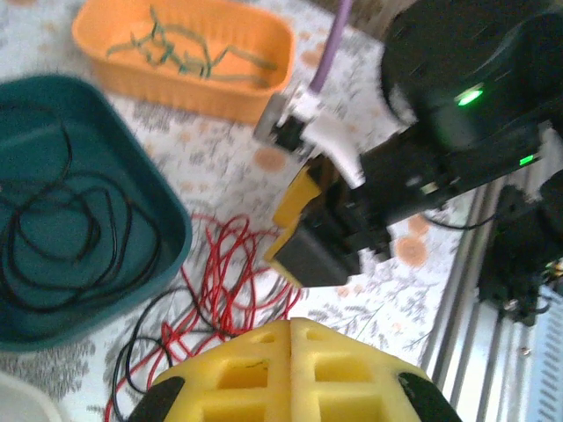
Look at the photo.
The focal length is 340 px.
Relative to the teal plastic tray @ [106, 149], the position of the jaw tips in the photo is lower.
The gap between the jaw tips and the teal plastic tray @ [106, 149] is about 35.3 cm.
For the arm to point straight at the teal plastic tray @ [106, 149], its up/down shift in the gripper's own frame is 2.8 cm down.
